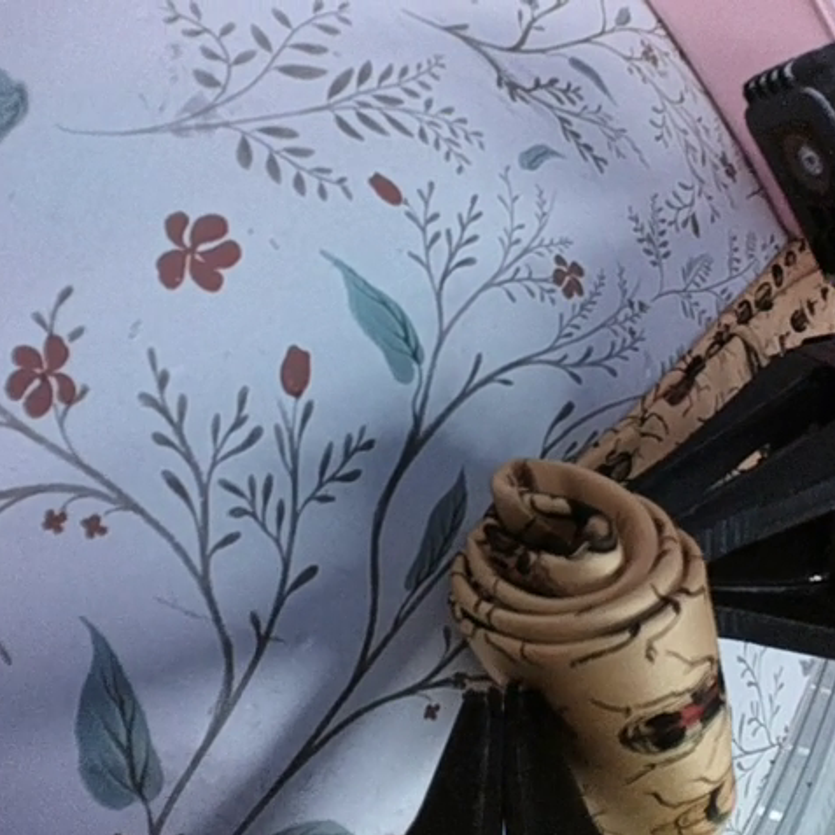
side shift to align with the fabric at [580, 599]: Right by 1.1 centimetres
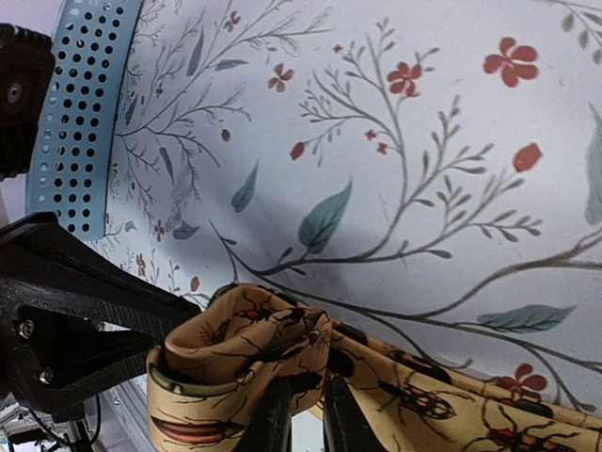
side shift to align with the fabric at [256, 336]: Left by 1.4 centimetres
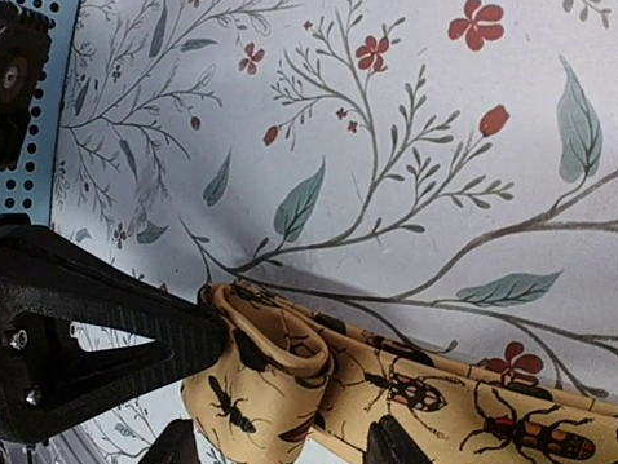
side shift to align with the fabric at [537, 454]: Right by 6.4 centimetres
